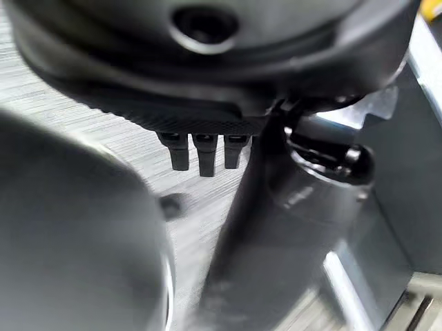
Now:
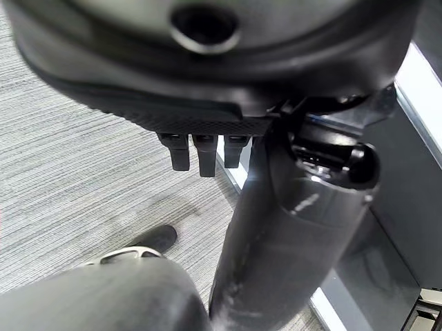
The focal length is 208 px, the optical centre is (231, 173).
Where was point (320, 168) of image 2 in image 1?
on the gripper
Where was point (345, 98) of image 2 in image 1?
on the gripper
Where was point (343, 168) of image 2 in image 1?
on the gripper
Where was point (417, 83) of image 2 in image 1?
out of view
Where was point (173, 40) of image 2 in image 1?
on the gripper
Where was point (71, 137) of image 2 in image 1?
hidden
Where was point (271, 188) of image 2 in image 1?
on the gripper
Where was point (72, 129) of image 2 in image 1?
hidden
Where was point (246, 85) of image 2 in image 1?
on the gripper
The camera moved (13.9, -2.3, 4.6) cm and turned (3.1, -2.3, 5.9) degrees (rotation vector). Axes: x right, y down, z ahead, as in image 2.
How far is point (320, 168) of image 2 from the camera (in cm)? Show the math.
Match in image 1: it moves with the camera, so can't triangulate
Depth ≈ 6.4 cm
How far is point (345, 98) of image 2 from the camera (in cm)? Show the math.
Match in image 1: it moves with the camera, so can't triangulate
Depth ≈ 5.9 cm
